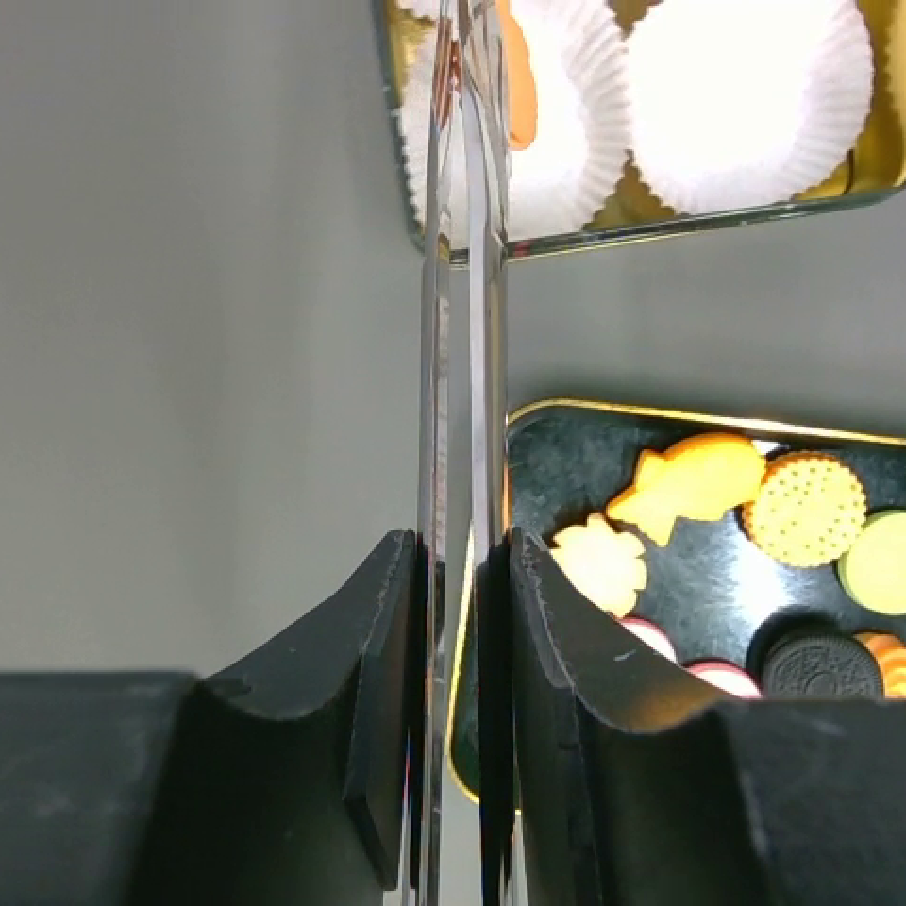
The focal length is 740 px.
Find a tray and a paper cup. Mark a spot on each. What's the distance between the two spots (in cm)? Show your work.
Tray: at (718, 589), depth ≈ 31.6 cm
Paper cup: at (752, 93), depth ≈ 25.7 cm
Difference across the image ≈ 18.6 cm
Depth difference = 31.6 - 25.7 = 5.9 cm
Distance = √(difference across the image² + depth difference²) = √(18.6² + 5.9²) = 19.5 cm
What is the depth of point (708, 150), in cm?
26.2
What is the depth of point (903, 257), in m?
0.292
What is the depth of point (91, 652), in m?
0.333
